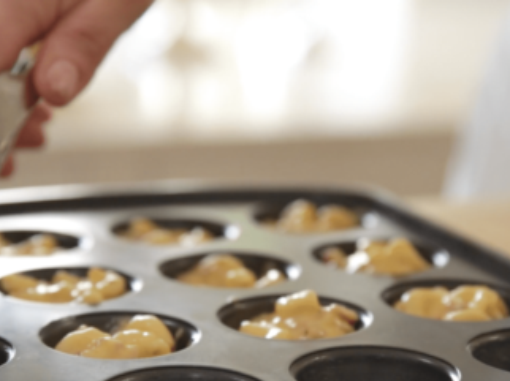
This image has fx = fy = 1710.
the yellow cheese batter near (67,286) long side:
4.2 cm
the yellow cheese batter near (67,286) range from camera:
56.9 cm
